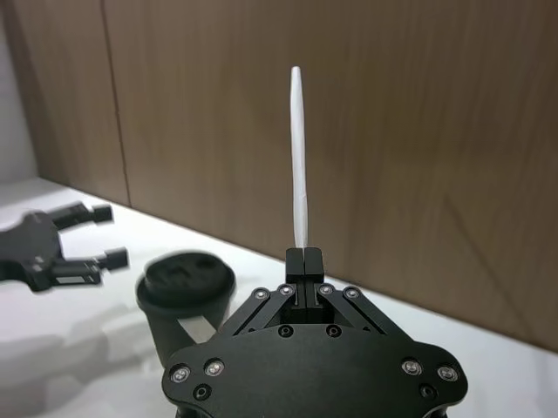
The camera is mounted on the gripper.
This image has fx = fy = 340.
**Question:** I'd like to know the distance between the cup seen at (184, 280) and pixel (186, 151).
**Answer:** 33.0 centimetres

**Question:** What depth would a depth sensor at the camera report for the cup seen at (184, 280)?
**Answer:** 29.1 centimetres

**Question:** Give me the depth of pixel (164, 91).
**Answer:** 55.0 centimetres

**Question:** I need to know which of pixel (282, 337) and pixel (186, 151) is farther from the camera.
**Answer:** pixel (186, 151)

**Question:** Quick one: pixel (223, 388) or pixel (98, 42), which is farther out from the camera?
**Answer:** pixel (98, 42)

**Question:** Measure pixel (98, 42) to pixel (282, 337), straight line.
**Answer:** 65.6 centimetres

